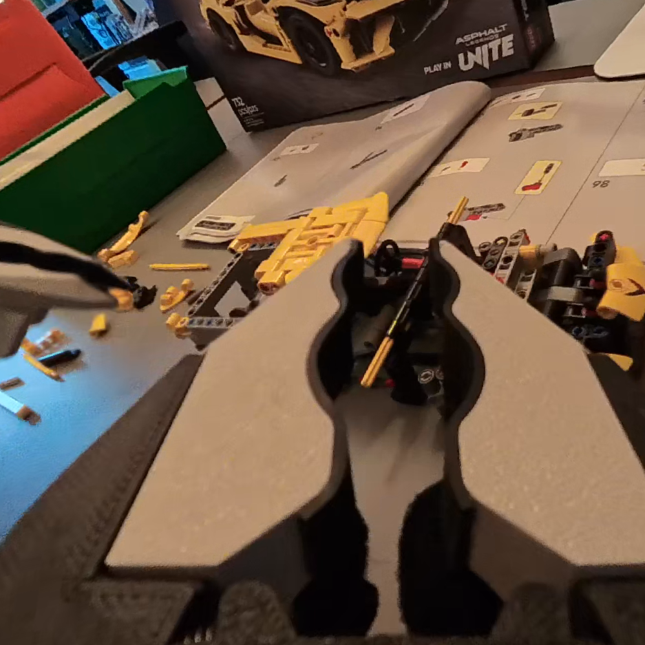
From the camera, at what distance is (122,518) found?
2.91 inches

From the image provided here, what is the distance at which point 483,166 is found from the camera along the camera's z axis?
14.00 inches

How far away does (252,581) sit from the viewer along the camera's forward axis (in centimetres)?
6.8

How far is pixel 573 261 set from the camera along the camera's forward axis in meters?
0.22

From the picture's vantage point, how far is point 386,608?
192mm
